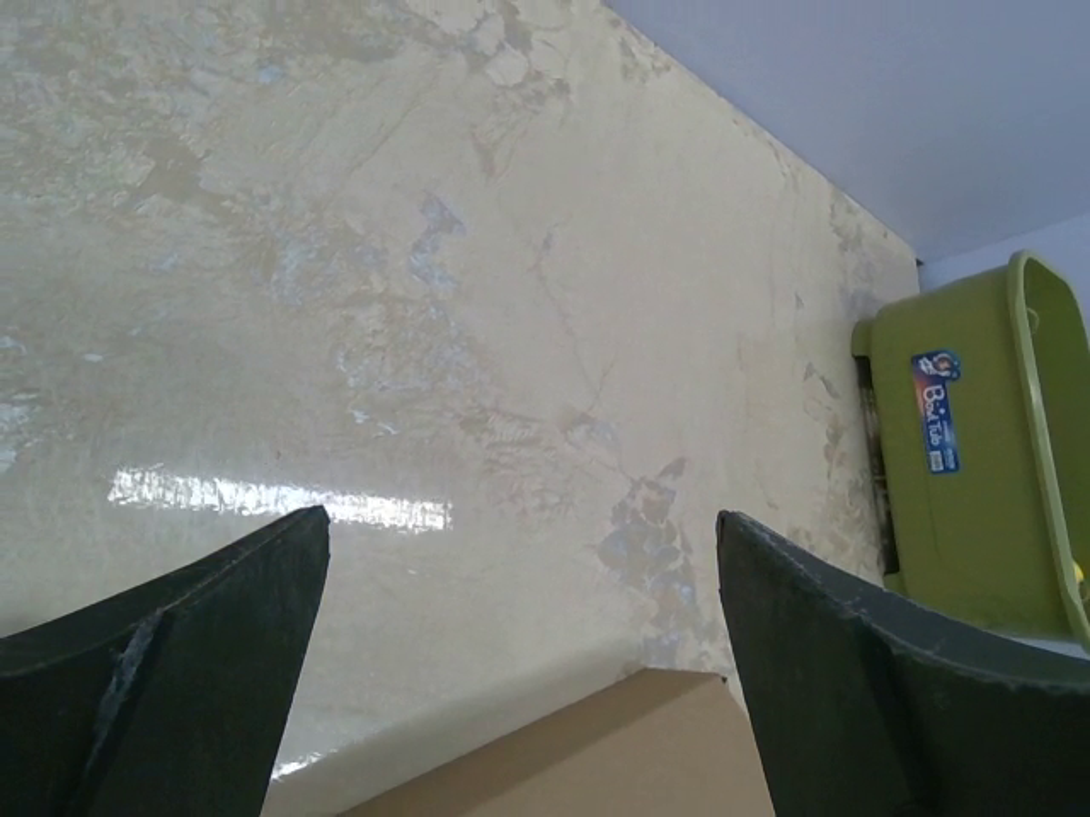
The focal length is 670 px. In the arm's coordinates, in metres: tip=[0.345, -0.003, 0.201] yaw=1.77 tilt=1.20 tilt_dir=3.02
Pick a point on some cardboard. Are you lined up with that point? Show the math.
Cardboard: at (659, 744)
Spot straight below the gripper: (253, 549)
Offset right in the picture ≈ 0.196 m
Offset up in the picture ≈ -0.098 m
Picture right, in the arm's axes = (cos(yaw), sin(yaw)) = (cos(1.77), sin(1.77)) = (-0.198, 0.980)
Picture up, in the arm's axes = (-sin(yaw), cos(yaw)) = (-0.980, -0.198)
Move = offset right * picture right + offset up * picture up = 0.196 * (-0.198, 0.980) + (-0.098) * (-0.980, -0.198) = (0.057, 0.211) m
Goal = tip + move = (0.345, -0.003) + (0.057, 0.211) = (0.402, 0.208) m
Distance to move = sqrt(0.057^2 + 0.211^2) = 0.219 m
Lined up (within 0.02 m)? 0.219 >= 0.02, so no
